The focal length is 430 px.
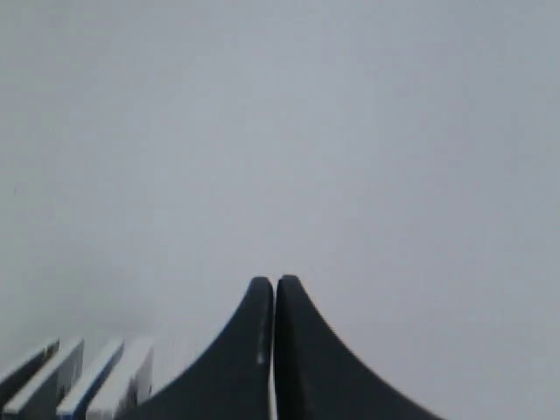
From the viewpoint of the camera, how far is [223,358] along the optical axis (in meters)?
0.076

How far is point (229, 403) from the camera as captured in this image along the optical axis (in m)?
0.062

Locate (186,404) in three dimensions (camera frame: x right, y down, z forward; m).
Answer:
(-0.013, 0.030, 0.061)

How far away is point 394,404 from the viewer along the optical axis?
62mm

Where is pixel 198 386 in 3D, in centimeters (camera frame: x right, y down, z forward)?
(-1.2, 3.0, 6.7)

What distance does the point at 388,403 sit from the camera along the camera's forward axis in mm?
63

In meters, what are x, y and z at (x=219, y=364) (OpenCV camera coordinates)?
(-0.010, 0.029, 0.074)

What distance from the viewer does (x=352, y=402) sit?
63mm

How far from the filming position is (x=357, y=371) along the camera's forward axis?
73mm

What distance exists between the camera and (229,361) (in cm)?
7.5

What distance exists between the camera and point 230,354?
0.077 metres

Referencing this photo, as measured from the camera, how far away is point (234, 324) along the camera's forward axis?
0.292 feet
